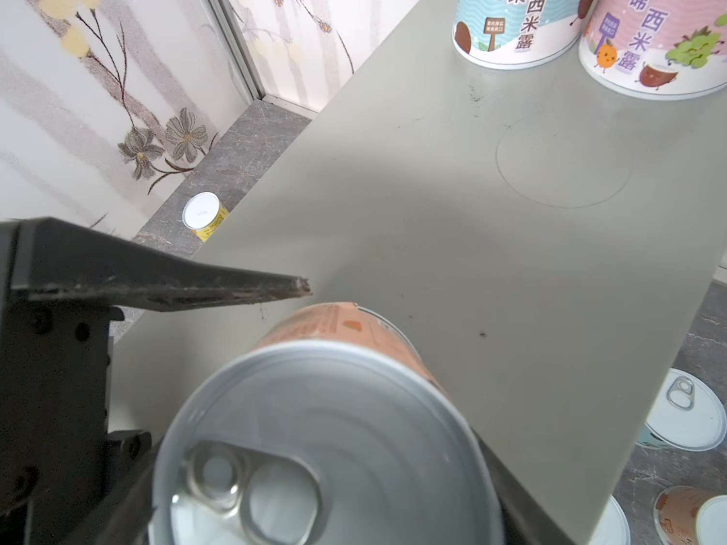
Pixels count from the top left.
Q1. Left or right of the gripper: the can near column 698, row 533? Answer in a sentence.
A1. To grasp the can near column 698, row 533, the jaws have to slide right.

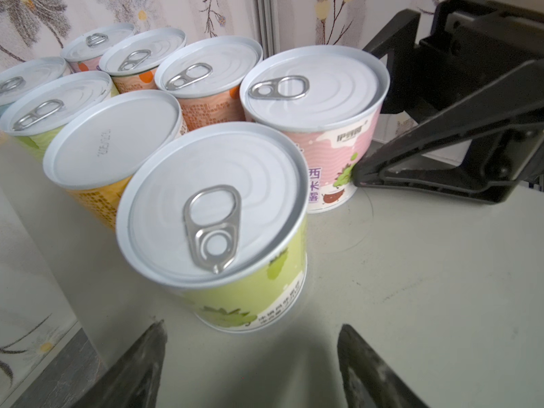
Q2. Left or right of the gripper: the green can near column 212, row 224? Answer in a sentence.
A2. To grasp the green can near column 212, row 224, the jaws have to slide left.

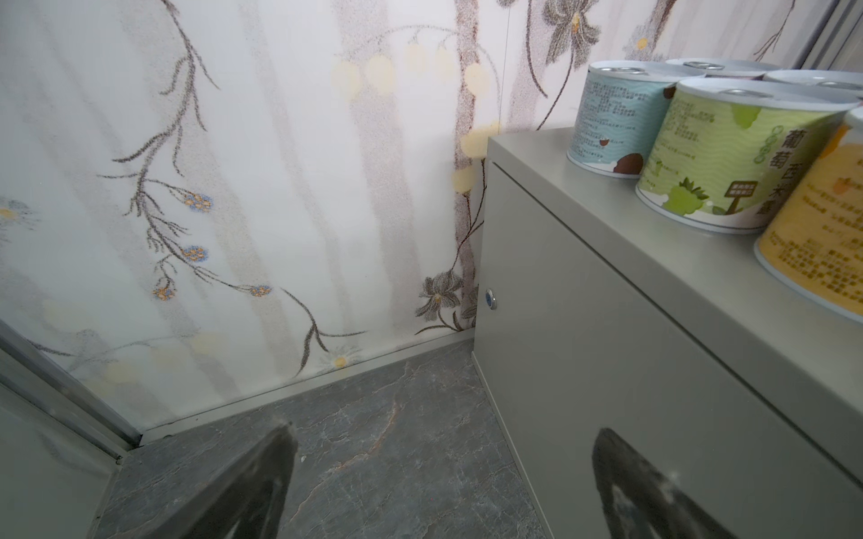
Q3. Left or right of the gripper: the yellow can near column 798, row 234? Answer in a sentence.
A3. To grasp the yellow can near column 798, row 234, the jaws have to slide right.

